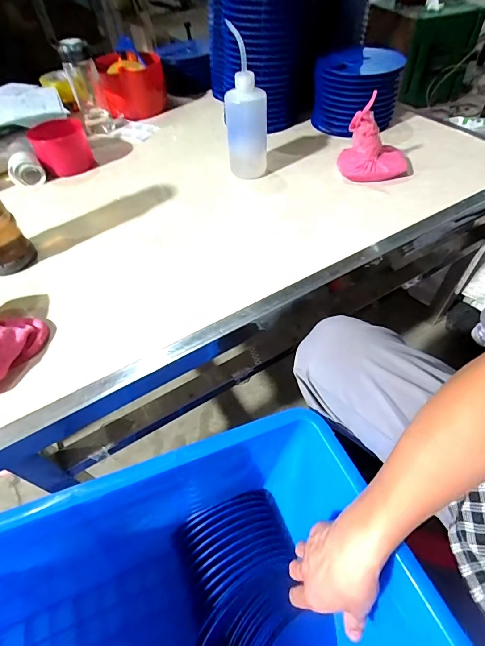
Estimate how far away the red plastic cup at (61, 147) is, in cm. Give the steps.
Endpoints: (50, 120), (71, 176)
Actual span ≈ 12.4 cm
Apparent span = √((71 - 50)² + (176 - 120)²) = 60 px
Focal length ≈ 350 px
Distance from the camera = focal length × actual span / apparent span = 350 × 12.4 / 60 = 72.3 cm
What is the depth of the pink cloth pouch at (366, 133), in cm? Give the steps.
Endpoints: (372, 93), (407, 174)
Actual span ≈ 15.5 cm
Apparent span = √((407 - 372)² + (174 - 93)²) = 88 px
Distance from the camera = focal length × actual span / apparent span = 350 × 15.5 / 88 = 61.6 cm
